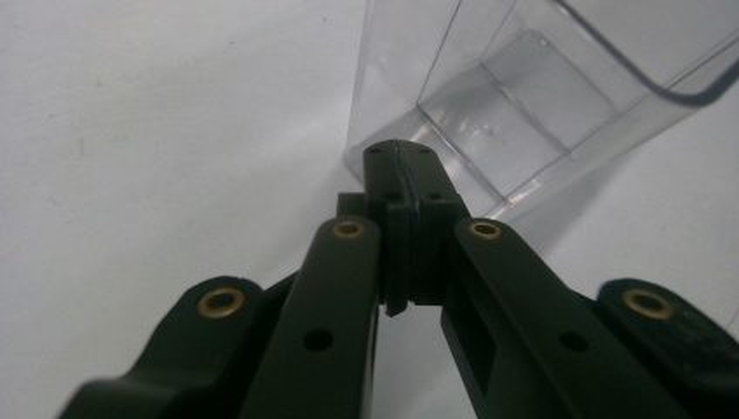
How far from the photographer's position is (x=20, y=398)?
0.109 meters

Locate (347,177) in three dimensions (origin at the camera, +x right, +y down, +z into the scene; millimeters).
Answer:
(-9, -13, 148)

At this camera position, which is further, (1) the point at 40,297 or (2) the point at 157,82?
(2) the point at 157,82

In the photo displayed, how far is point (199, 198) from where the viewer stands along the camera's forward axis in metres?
0.137

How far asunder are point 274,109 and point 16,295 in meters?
0.105

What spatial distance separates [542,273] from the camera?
69mm

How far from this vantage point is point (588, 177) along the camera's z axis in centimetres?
16.5

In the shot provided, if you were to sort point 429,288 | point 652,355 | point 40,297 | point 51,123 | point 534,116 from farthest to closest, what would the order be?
point 534,116 → point 51,123 → point 40,297 → point 429,288 → point 652,355

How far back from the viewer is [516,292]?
64 millimetres

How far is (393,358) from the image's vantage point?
0.128m

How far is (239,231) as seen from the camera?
135mm

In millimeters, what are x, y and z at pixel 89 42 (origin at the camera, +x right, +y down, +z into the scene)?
(-113, -68, 152)

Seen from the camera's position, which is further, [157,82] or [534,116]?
[534,116]

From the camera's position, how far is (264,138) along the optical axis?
14.8cm

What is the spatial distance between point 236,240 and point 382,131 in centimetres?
7.3

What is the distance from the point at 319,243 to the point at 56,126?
128 millimetres

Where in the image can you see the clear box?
(523, 105)

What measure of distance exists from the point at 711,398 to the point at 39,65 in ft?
0.702
